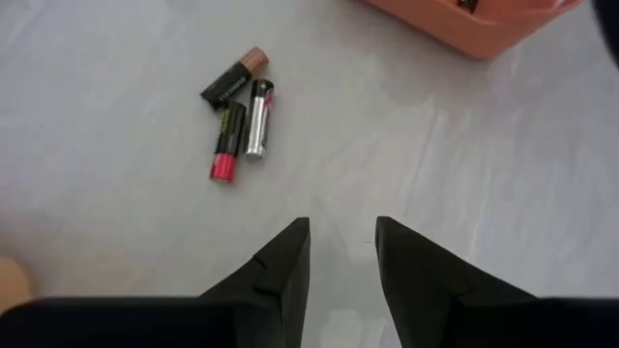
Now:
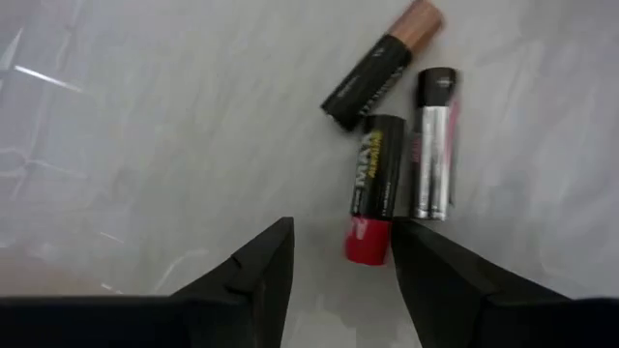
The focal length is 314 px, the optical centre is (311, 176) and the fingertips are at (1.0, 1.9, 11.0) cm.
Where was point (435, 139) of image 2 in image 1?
[257, 113]
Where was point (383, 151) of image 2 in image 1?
[230, 117]
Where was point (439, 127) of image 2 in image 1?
[259, 107]
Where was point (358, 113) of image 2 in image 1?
[219, 98]
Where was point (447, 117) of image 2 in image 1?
[263, 102]
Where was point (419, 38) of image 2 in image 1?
[254, 66]
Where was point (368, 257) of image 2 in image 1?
[220, 174]
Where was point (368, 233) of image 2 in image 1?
[220, 161]
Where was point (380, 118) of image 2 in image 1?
[231, 103]
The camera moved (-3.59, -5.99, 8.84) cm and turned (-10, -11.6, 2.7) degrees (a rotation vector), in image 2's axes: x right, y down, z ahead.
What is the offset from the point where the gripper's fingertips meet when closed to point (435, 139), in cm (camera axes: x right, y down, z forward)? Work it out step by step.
Same point in image 1: (257, 113)
Lens distortion: small
Without the rotation = (257, 113) rotated by (10, 11.6, -2.7) degrees = (316, 56)
Shift in x = 316 - 435 = -119 px
Pixels from centre = 316 - 311 = 5 px
Depth = (focal length * move right - pixels from centre * move ahead) / shift = (314 * (-3.59) - 5 * 8.84) / (-119) = (-1127.26 - 44.2) / (-119) = -1171.46 / (-119) = 9.8 cm
Right of the camera = (x - centre x) * depth / focal length = (435 - 311) * 9.8 / 314 = 3.9 cm
Down from the camera = (y - centre y) * depth / focal length = (139 - 176) * 9.8 / 314 = -1.2 cm
From the fingertips = (right, down, depth) - fingertips = (3.9, -1.2, 9.8) - (1.0, 1.9, 11.0) = (2.9, -3.1, -1.2) cm
Between the fingers? no
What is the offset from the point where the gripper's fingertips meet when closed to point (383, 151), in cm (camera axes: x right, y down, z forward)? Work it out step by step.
Same point in image 1: (230, 117)
Lens distortion: small
Without the rotation = (230, 117) rotated by (10, 11.6, -2.7) degrees = (289, 63)
Shift in x = 289 - 383 = -94 px
Pixels from centre = 289 - 311 = -22 px
Depth = (focal length * move right - pixels from centre * move ahead) / shift = (314 * (-3.59) - (-22) * 8.84) / (-94) = (-1127.26 - (-194.48)) / (-94) = -932.78 / (-94) = 9.9 cm
Right of the camera = (x - centre x) * depth / focal length = (383 - 311) * 9.9 / 314 = 2.3 cm
Down from the camera = (y - centre y) * depth / focal length = (151 - 176) * 9.9 / 314 = -0.8 cm
From the fingertips = (right, down, depth) - fingertips = (2.3, -0.8, 9.9) - (1.0, 1.9, 11.0) = (1.3, -2.7, -1.1) cm
Between the fingers? no
